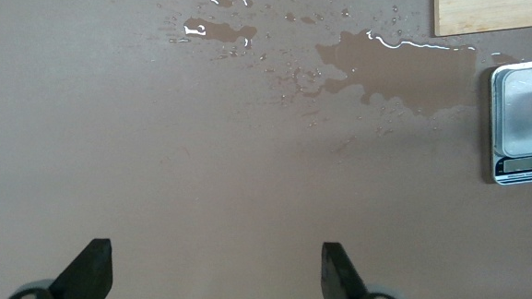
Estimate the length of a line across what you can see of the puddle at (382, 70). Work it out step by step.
Real size ≈ 25.4 cm
Edge pixels: (322, 61), (471, 85)
Size in the image = √((471 − 322)² + (85 − 61)²) = 151 px
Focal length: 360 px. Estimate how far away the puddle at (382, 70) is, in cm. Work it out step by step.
Distance from the camera = focal length × real size ÷ size in the image = 360 × 25.4 ÷ 151 = 60.6 cm
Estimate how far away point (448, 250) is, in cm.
65.3
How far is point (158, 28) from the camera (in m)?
0.59
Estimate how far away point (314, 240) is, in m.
0.66
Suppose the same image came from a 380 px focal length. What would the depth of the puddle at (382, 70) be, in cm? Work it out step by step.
Distance from the camera = focal length × real size ÷ size in the image = 380 × 25.4 ÷ 151 = 63.9 cm
